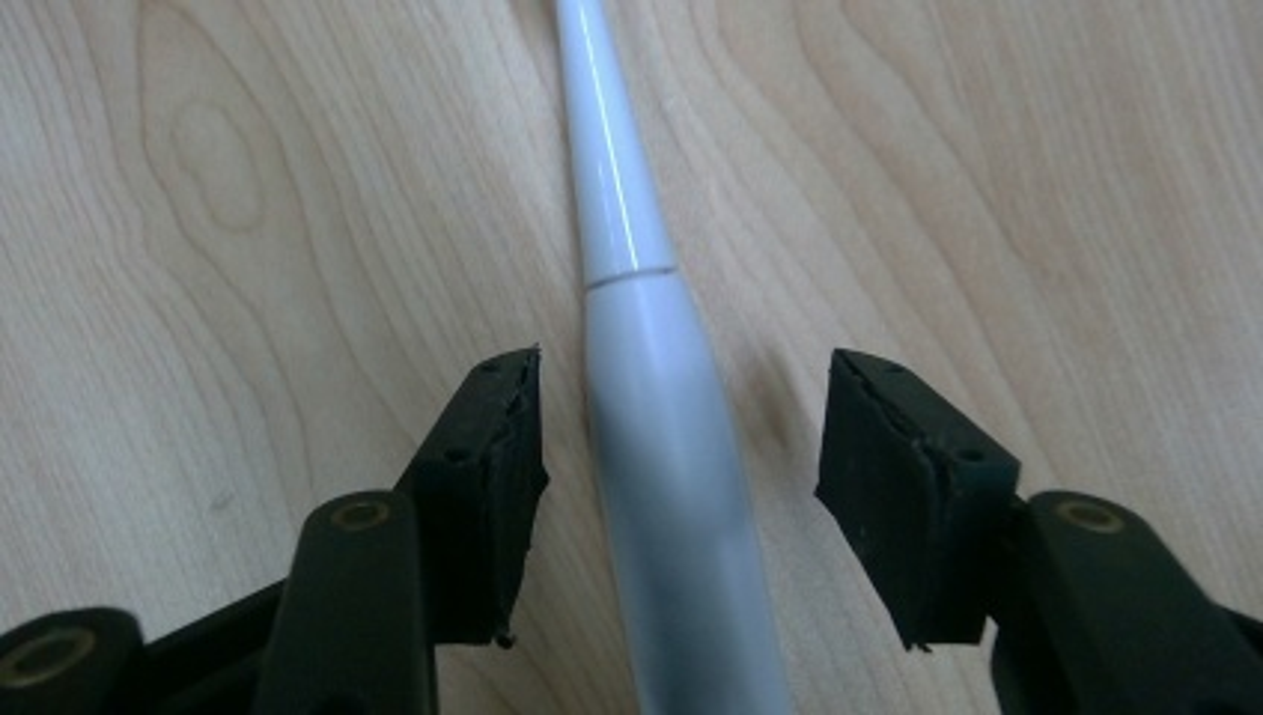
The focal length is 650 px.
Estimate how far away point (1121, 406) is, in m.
0.13
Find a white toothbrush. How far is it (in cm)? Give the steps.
Pixel: (656, 448)
Edge pixels: (585, 374), (711, 349)
Apparent size = √((711 - 585)² + (374 - 349)²) = 128 px
Real size ≈ 2.3 cm
Depth = focal length × real size / apparent size = 650 × 2.3 / 128 = 11.7 cm
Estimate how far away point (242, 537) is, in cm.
11.6
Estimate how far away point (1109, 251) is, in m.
0.13
